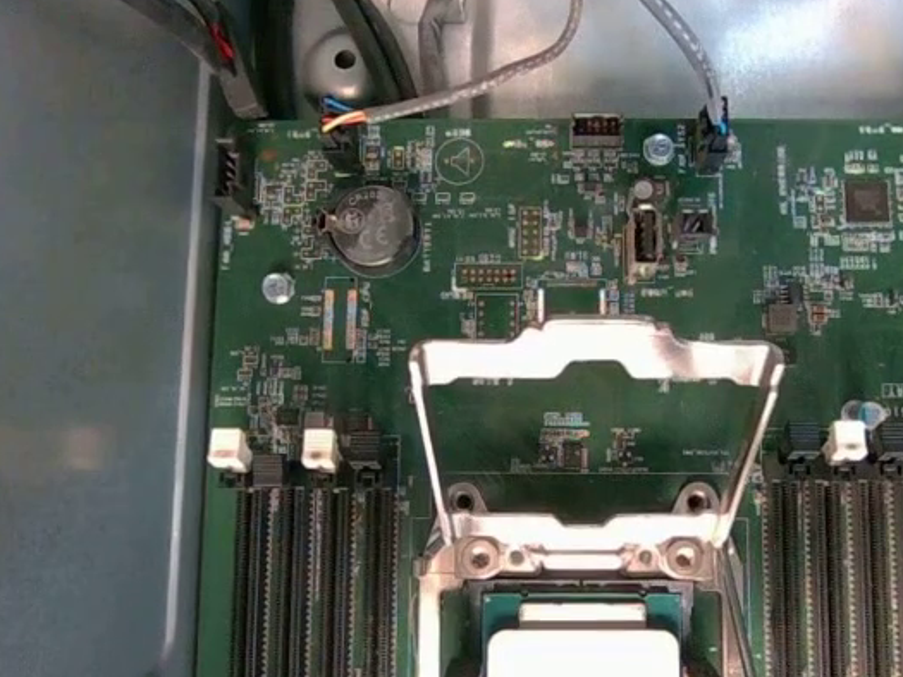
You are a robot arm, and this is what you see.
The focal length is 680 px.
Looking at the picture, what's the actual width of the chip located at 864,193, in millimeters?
11 mm
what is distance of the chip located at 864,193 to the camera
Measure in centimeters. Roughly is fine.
17 cm
